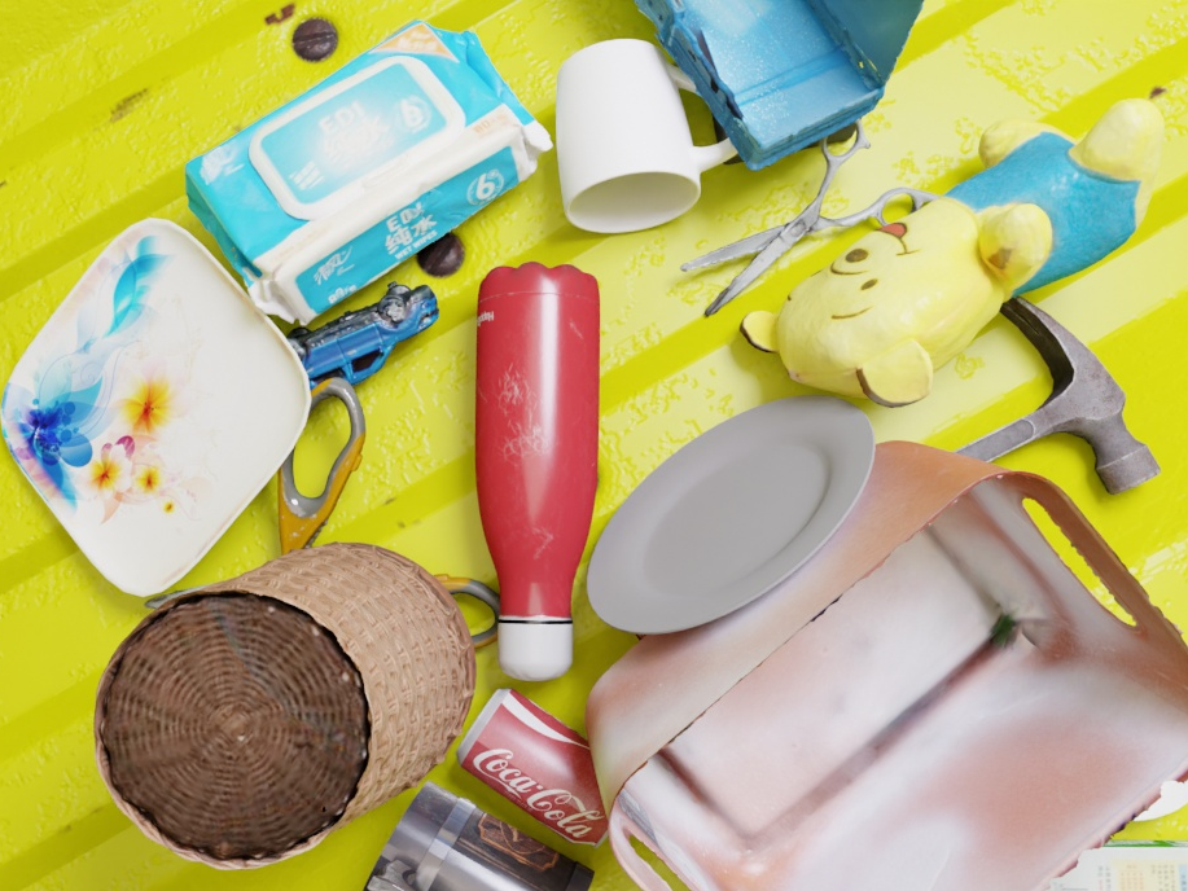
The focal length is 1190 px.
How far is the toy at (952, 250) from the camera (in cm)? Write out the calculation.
Opposite edges: (796, 382), (1158, 109)
True span parallel to the image plane: about 25.1 cm
Span in pixels = sqrt((1158 - 796)^2 + (382 - 109)^2) = 453 px
Depth = focal length * true span / span in pixels = 1190 * 25.1 / 453 = 65.9 cm
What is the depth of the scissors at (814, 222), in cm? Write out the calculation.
Opposite edges: (704, 315), (937, 196)
True span parallel to the image plane: about 15.9 cm
Span in pixels = sqrt((937 - 704)^2 + (315 - 196)^2) = 262 px
Depth = focal length * true span / span in pixels = 1190 * 15.9 / 262 = 72.2 cm
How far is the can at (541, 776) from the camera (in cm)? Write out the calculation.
Opposite edges: (467, 730), (607, 829)
True span parallel to the image plane: about 9.9 cm
Span in pixels = sqrt((607 - 467)^2 + (829 - 730)^2) = 171 px
Depth = focal length * true span / span in pixels = 1190 * 9.9 / 171 = 68.9 cm
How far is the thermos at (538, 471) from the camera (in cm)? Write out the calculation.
Opposite edges: (538, 262), (538, 680)
True span parallel to the image plane: about 24.4 cm
Span in pixels = 680 - 262 = 418 px
Depth = focal length * true span / span in pixels = 1190 * 24.4 / 418 = 69.5 cm
